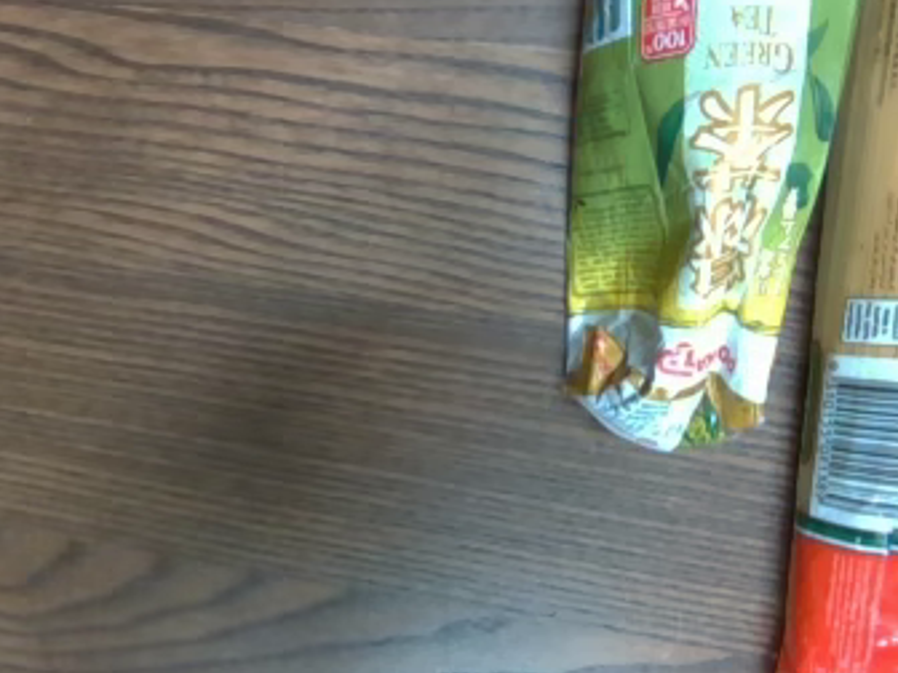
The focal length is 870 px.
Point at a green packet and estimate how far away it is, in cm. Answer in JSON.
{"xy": [717, 60], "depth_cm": 18.6}
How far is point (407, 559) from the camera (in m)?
0.277
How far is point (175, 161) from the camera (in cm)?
25.8
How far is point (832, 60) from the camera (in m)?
0.190
